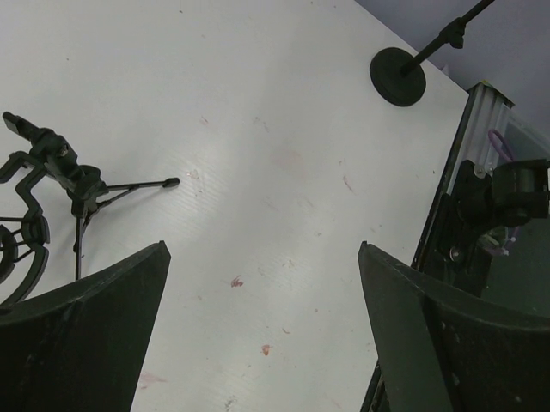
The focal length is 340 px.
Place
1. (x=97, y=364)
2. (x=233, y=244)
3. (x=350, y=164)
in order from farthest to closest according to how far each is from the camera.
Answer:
(x=350, y=164) > (x=233, y=244) > (x=97, y=364)

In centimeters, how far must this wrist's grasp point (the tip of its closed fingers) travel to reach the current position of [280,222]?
32.7

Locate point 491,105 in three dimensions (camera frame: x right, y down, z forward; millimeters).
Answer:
(451, -221, 699)

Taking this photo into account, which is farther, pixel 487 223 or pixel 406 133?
pixel 406 133

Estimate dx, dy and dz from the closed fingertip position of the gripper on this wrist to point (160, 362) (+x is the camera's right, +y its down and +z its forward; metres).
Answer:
(-0.128, 0.157, 0.234)

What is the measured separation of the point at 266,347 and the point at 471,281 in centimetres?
37.4

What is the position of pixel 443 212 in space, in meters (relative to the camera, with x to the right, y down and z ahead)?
(0.287, 0.004, 0.576)

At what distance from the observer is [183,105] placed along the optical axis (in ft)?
1.530

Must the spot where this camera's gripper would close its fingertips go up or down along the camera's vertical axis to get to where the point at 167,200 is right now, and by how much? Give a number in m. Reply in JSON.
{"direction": "up", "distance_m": 0.031}

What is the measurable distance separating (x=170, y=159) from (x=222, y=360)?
0.864 feet

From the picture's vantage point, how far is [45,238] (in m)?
0.205

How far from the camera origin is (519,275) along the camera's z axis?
0.608 m

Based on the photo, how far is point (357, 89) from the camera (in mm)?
583

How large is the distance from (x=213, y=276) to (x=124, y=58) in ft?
1.043

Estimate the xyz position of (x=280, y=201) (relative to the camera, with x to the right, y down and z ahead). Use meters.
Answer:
(0.005, -0.013, 0.483)

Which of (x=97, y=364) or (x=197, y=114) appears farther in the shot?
(x=197, y=114)

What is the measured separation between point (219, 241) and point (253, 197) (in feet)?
0.257

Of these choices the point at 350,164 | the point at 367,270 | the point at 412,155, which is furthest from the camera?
the point at 412,155

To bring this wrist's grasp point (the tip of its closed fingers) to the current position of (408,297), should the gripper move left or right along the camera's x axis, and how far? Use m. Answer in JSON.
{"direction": "right", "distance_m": 0.044}

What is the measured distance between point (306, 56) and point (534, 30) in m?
0.407

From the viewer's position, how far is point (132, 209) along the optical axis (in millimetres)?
412

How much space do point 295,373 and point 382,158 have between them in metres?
0.363

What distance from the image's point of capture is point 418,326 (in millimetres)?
89

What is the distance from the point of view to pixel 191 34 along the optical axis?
1.629ft

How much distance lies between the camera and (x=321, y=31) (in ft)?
1.926

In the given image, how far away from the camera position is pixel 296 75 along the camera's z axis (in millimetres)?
546

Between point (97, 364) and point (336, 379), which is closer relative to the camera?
point (97, 364)
